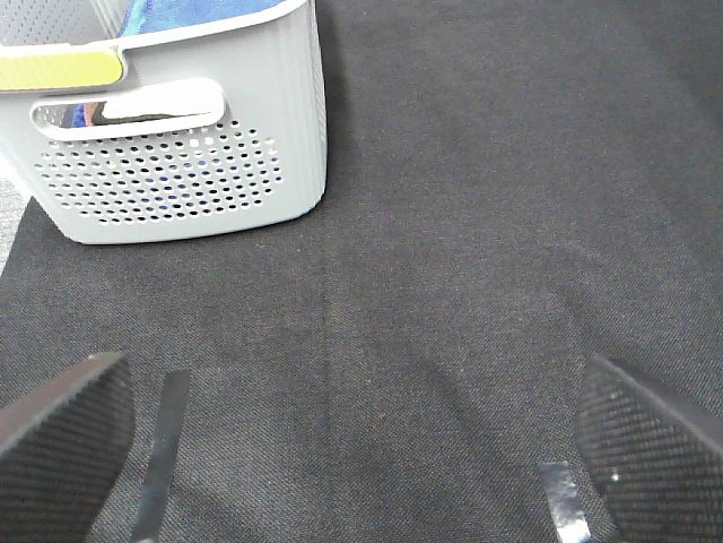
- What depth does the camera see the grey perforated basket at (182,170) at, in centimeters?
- 40.1 centimeters.
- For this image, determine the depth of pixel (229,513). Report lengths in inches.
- That's 12.9 inches.
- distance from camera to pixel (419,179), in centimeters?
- I'd estimate 49.3 centimeters.
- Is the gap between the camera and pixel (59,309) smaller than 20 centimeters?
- nope
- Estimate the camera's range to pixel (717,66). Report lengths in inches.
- 22.3 inches from the camera.
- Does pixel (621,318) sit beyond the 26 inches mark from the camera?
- nope
